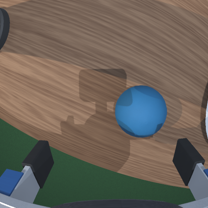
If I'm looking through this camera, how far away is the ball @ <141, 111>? Somewhere near 14.4cm.
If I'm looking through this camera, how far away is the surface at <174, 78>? Somewhere near 19.1cm.
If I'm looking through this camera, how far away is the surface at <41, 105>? Somewhere near 22.2cm.
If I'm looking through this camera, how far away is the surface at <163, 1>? Somewhere near 15.6cm.
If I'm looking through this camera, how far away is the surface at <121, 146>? Somewhere near 23.4cm.
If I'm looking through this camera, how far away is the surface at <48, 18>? Somewhere near 17.7cm.
